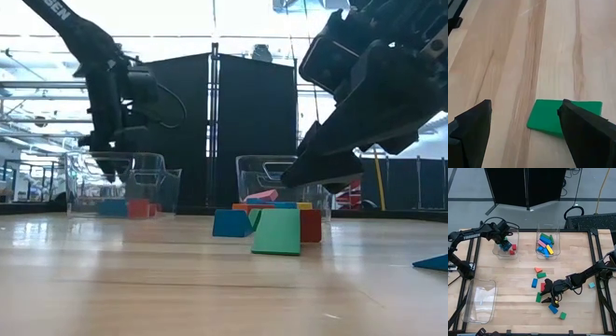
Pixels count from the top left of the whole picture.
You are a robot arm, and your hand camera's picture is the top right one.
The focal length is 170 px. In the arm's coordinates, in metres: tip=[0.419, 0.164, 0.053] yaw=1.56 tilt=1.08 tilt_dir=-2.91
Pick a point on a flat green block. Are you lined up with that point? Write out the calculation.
Flat green block: at (546, 115)
Where the gripper would land, going straight down: (545, 128)
Gap right in the image ≈ 0.003 m
Gap up in the image ≈ 0.012 m
Image right, in the arm's axes = (cos(yaw), sin(yaw)) = (cos(1.56), sin(1.56)) = (0.011, 1.000)
Image up, in the arm's axes = (-sin(yaw), cos(yaw)) = (-1.000, 0.011)
Move = gap right * image right + gap up * image up = 0.003 * (0.011, 1.000) + 0.012 * (-1.000, 0.011) = (-0.012, 0.003) m
Goal = tip + move = (0.419, 0.164) + (-0.012, 0.003) = (0.407, 0.167) m
Distance to move = sqrt((-0.012)^2 + 0.003^2) = 0.012 m
Lined up (within 0.02 m)? 0.012 < 0.02, so yes
